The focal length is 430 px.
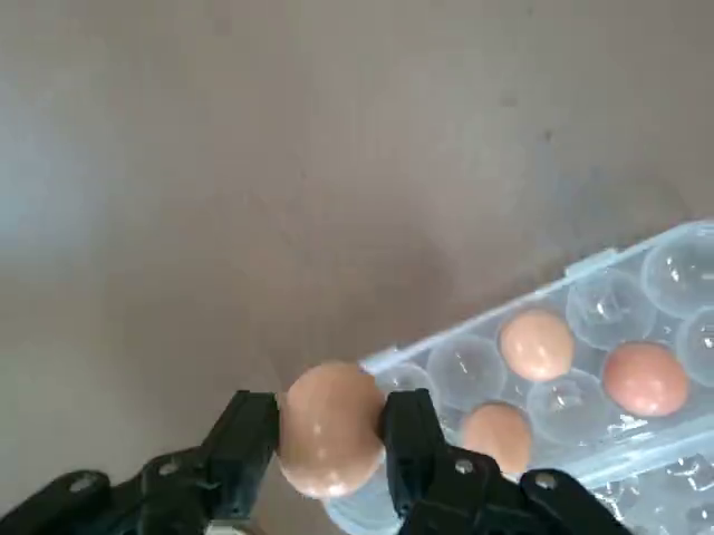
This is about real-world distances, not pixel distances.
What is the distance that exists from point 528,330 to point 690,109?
17.2 centimetres

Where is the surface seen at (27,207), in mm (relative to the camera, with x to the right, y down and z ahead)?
(-282, -55, 362)

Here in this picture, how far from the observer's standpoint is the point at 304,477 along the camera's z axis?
0.128 metres

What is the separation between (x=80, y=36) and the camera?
337mm

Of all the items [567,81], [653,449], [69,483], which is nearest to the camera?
[69,483]

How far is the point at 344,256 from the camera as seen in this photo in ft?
1.037

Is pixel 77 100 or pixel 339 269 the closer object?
pixel 339 269

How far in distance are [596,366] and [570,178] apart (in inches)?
4.78

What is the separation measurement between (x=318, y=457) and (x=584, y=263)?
20.1 cm

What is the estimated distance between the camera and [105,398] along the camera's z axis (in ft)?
1.206

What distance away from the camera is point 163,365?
0.354 metres

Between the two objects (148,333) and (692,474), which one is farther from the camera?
(148,333)

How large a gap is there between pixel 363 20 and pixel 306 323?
22.0cm

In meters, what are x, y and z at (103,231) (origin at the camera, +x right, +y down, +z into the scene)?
(-0.211, -0.034, 0.351)

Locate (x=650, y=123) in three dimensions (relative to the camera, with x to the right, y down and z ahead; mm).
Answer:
(183, -94, 270)

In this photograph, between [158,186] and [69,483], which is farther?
[158,186]

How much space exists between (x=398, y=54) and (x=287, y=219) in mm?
139

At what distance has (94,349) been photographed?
0.365 meters

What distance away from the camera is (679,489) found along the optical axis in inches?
10.89

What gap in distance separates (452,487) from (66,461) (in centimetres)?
42.4

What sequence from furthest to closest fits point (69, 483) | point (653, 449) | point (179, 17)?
1. point (179, 17)
2. point (653, 449)
3. point (69, 483)

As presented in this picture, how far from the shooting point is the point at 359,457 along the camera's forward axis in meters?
0.129

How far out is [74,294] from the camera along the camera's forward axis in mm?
363
